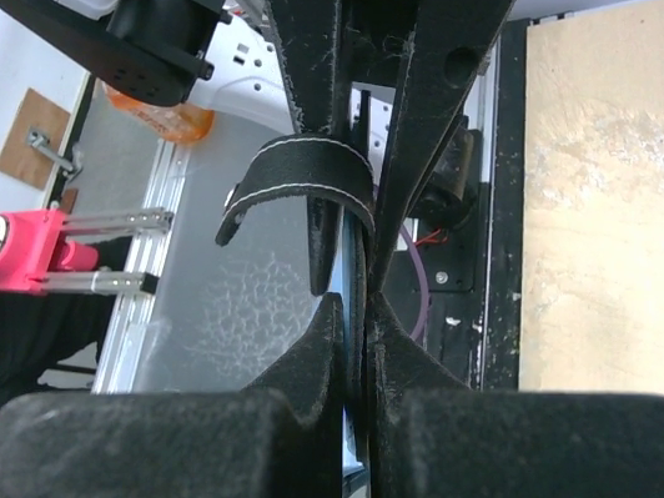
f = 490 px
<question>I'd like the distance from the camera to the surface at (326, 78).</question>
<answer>The photo places the surface at (326, 78) at a depth of 12.2 centimetres.</answer>
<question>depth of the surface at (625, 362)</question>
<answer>From the lens, the surface at (625, 362) is about 43.5 centimetres away.</answer>
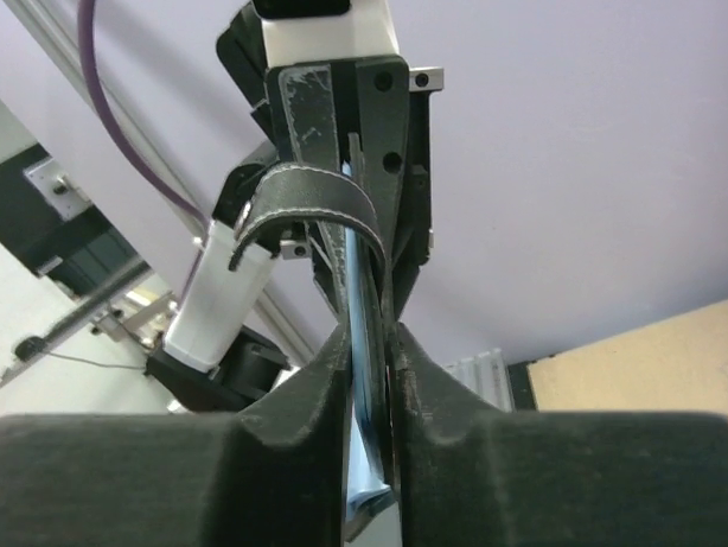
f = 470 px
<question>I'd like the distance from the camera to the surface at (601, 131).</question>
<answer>The photo places the surface at (601, 131) at a depth of 57.2 centimetres.</answer>
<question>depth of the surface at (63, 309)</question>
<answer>From the lens, the surface at (63, 309) is about 274.8 centimetres away.</answer>
